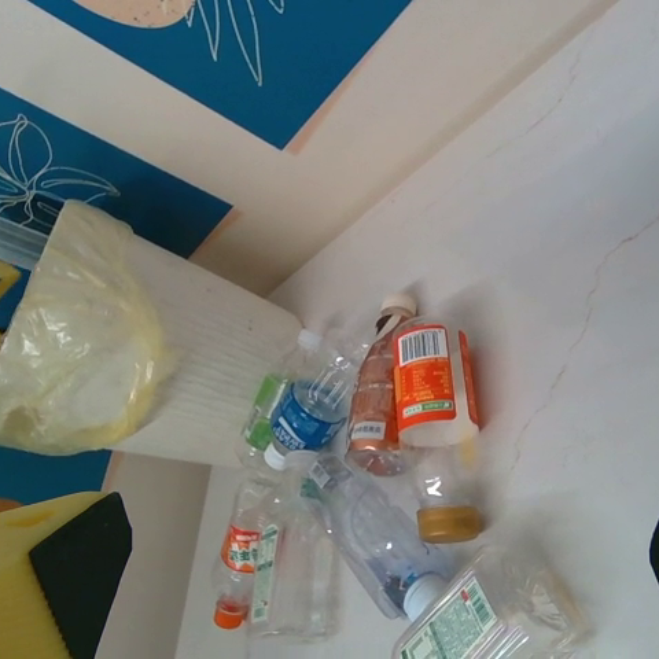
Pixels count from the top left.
gripper tip distance to the blue-labelled bottle located at x=306, y=412:
42 cm
TCP lateral offset to the orange-labelled bottle located at x=434, y=385:
3 cm right
the orange-labelled bottle located at x=434, y=385 forward offset from the fingertips along the gripper's pointing direction:
25 cm
